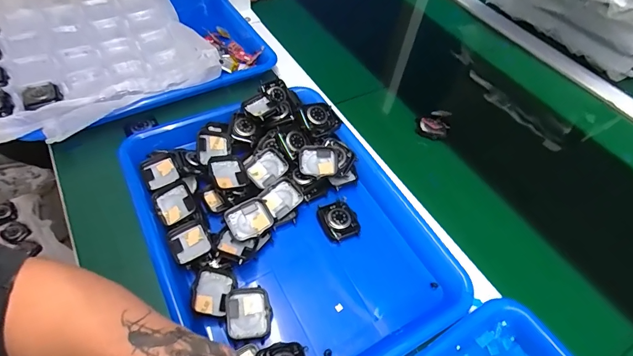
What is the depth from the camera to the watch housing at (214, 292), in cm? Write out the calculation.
Edges: (213, 268), (213, 316)
Actual span across the line of sight ≈ 4.4 cm
Span in the image = 316 - 268 = 48 px
Focal length ≈ 370 px
Depth = focal length · actual span / span in the image = 370 · 4.4 / 48 = 33.9 cm
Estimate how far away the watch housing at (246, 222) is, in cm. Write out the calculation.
Edges: (229, 230), (268, 209)
Actual span across the line of sight ≈ 4.4 cm
Span in the image = √((268 - 229)² + (230 - 209)²) = 44 px
Depth = focal length · actual span / span in the image = 370 · 4.4 / 44 = 37.0 cm
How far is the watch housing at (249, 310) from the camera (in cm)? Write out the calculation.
Edges: (249, 287), (249, 339)
Actual span across the line of sight ≈ 4.6 cm
Span in the image = 339 - 287 = 52 px
Depth = focal length · actual span / span in the image = 370 · 4.6 / 52 = 32.7 cm
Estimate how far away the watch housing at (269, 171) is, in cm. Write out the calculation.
Edges: (249, 178), (283, 155)
Actual span across the line of sight ≈ 4.6 cm
Span in the image = √((283 - 249)² + (178 - 155)²) = 41 px
Depth = focal length · actual span / span in the image = 370 · 4.6 / 41 = 41.5 cm
